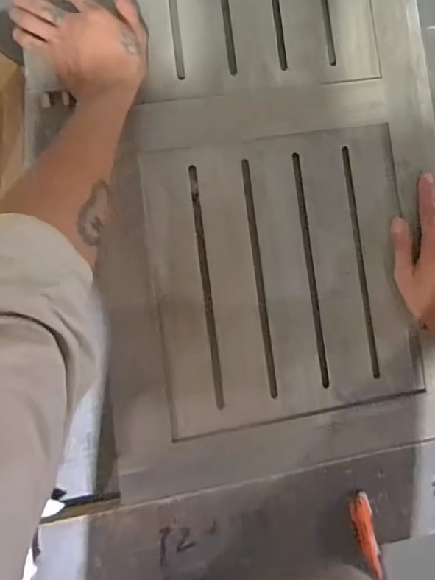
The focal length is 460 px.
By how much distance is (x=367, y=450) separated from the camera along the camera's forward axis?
561 millimetres

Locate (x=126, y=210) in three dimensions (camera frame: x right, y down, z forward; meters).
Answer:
(-0.094, -0.091, 0.496)

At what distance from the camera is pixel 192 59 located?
0.464 metres

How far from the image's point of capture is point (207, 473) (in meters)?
0.564

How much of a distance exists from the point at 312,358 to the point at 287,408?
0.184 ft

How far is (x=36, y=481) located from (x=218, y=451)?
32.6 cm

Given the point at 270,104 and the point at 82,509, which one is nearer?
the point at 270,104

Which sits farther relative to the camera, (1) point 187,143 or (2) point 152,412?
(2) point 152,412

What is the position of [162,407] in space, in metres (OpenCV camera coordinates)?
(-0.052, 0.107, 0.548)

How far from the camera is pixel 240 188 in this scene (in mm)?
499

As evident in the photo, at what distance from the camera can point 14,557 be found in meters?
0.242

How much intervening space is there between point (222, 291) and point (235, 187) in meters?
0.114

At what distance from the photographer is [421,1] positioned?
454 millimetres

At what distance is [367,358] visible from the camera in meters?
0.545

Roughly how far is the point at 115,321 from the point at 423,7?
0.503m

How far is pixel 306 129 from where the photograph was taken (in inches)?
18.84

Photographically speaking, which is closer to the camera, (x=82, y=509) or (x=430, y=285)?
(x=430, y=285)

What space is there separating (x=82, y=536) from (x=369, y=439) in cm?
30.9

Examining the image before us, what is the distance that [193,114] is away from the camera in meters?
0.478

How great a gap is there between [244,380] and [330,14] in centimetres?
42.1

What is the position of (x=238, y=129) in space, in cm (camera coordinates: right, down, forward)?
(2.4, -18.0, 48.2)
